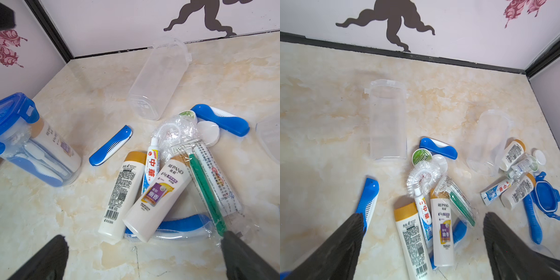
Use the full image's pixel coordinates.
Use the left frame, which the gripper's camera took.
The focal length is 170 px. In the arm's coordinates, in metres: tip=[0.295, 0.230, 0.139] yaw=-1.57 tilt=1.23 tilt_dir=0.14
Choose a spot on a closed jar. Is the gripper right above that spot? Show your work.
Closed jar: pixel (23, 142)
Spot straight below the gripper: (184, 277)
Offset right in the image ≈ -0.181 m
Offset up in the image ≈ 0.132 m
Image right, in the arm's axes = (cos(yaw), sin(yaw)) = (cos(-1.57), sin(-1.57)) = (0.001, -1.000)
Image up, in the arm's axes = (-sin(yaw), cos(yaw)) = (1.000, 0.001)
Move = offset right * image right + offset up * image up = -0.181 * (0.001, -1.000) + 0.132 * (1.000, 0.001) = (0.132, 0.181) m
Target = tip + move = (0.295, 0.230) + (0.132, 0.181) = (0.427, 0.411) m
Length of the move = sqrt(0.132^2 + 0.181^2) = 0.224 m
Lined up (within 0.02 m)? 0.224 >= 0.02, so no
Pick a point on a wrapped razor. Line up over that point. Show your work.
Wrapped razor: pixel (207, 195)
Spot straight below the gripper: (184, 277)
Offset right in the image ≈ 0.041 m
Offset up in the image ≈ 0.068 m
Image right, in the arm's axes = (cos(yaw), sin(yaw)) = (cos(-1.57), sin(-1.57)) = (0.001, -1.000)
Image up, in the arm's axes = (-sin(yaw), cos(yaw)) = (1.000, 0.001)
Move = offset right * image right + offset up * image up = 0.041 * (0.001, -1.000) + 0.068 * (1.000, 0.001) = (0.068, -0.041) m
Target = tip + move = (0.295, 0.230) + (0.068, -0.041) = (0.363, 0.189) m
Length of the move = sqrt(0.068^2 + (-0.041)^2) = 0.079 m
Lined up already (within 0.02 m)? 0.079 >= 0.02, so no
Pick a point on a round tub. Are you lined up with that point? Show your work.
Round tub: pixel (208, 133)
Spot straight below the gripper: (184, 277)
Offset right in the image ≈ 0.065 m
Offset up in the image ≈ 0.166 m
Image right, in the arm's axes = (cos(yaw), sin(yaw)) = (cos(-1.57), sin(-1.57)) = (0.001, -1.000)
Image up, in the arm's axes = (-sin(yaw), cos(yaw)) = (1.000, 0.001)
Move = offset right * image right + offset up * image up = 0.065 * (0.001, -1.000) + 0.166 * (1.000, 0.001) = (0.166, -0.065) m
Target = tip + move = (0.295, 0.230) + (0.166, -0.065) = (0.461, 0.165) m
Length of the move = sqrt(0.166^2 + (-0.065)^2) = 0.178 m
Lined up (within 0.02 m)? 0.178 >= 0.02, so no
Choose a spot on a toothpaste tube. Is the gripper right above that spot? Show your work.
Toothpaste tube: pixel (152, 168)
Spot straight below the gripper: (184, 277)
Offset right in the image ≈ -0.026 m
Offset up in the image ≈ 0.119 m
Image right, in the arm's axes = (cos(yaw), sin(yaw)) = (cos(-1.57), sin(-1.57)) = (0.001, -1.000)
Image up, in the arm's axes = (-sin(yaw), cos(yaw)) = (1.000, 0.001)
Move = offset right * image right + offset up * image up = -0.026 * (0.001, -1.000) + 0.119 * (1.000, 0.001) = (0.119, 0.026) m
Target = tip + move = (0.295, 0.230) + (0.119, 0.026) = (0.414, 0.256) m
Length of the move = sqrt(0.119^2 + 0.026^2) = 0.122 m
Lined up (within 0.02 m)? 0.122 >= 0.02, so no
